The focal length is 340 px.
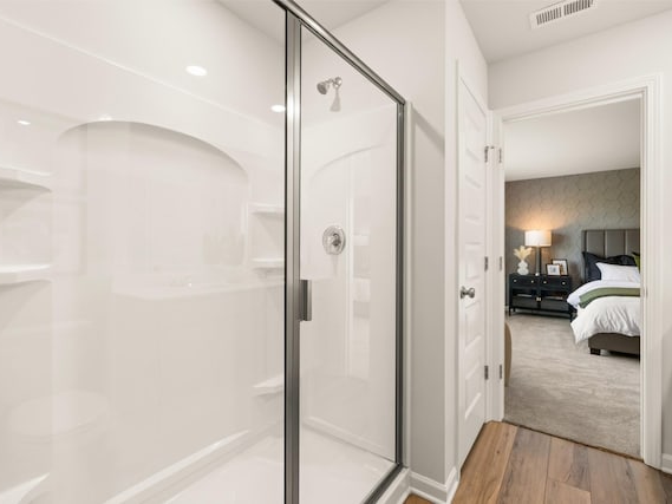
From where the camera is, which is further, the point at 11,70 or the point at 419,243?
the point at 419,243

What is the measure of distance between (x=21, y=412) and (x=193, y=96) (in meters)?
1.00

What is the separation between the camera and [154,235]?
41.7 inches

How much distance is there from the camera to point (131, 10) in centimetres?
104

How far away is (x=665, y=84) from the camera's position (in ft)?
5.95

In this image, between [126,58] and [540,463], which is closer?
[126,58]

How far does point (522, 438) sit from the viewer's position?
2113mm

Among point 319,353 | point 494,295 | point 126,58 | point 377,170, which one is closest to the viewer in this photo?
point 126,58

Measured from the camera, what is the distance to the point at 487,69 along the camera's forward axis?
2382 mm

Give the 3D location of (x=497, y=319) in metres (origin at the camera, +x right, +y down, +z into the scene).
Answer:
(1.12, 0.46, 2.35)

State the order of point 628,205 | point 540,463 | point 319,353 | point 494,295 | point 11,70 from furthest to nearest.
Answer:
point 628,205
point 494,295
point 540,463
point 319,353
point 11,70

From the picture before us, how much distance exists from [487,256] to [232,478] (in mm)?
1909

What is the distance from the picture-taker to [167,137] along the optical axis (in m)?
1.11

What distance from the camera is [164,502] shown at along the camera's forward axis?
1.11 meters

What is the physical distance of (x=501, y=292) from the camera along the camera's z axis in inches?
91.7

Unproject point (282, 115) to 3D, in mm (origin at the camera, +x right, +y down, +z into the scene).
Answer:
(-174, -451, 1134)

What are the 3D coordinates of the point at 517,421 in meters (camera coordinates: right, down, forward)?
(1.23, 1.15, 2.29)

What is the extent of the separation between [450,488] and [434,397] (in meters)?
0.44

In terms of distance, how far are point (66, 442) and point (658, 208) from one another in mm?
2714

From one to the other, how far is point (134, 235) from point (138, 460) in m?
0.69

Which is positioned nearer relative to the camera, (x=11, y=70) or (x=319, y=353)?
(x=11, y=70)

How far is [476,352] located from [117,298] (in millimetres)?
1910

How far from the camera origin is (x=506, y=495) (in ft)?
5.39
